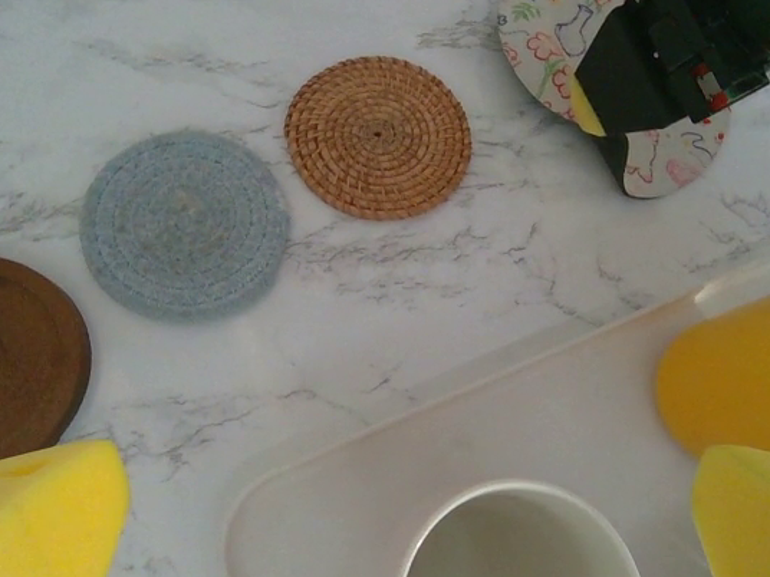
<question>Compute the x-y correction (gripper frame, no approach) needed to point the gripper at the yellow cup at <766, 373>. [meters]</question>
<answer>0.140 right, 0.061 down</answer>
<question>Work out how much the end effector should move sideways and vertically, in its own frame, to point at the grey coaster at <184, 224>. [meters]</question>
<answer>0.119 left, 0.038 down</answer>
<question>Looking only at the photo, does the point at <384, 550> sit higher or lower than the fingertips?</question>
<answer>lower</answer>
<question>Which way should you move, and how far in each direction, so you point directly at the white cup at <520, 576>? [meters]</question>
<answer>0.049 right, 0.155 down</answer>
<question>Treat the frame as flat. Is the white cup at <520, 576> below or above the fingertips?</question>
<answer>below</answer>
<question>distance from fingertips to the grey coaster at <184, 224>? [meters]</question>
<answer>0.239</answer>
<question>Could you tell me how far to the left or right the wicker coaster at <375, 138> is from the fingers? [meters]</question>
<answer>0.022 left</answer>
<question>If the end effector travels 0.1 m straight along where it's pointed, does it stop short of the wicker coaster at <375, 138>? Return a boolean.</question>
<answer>true</answer>
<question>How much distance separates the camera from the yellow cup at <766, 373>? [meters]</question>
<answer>0.220</answer>
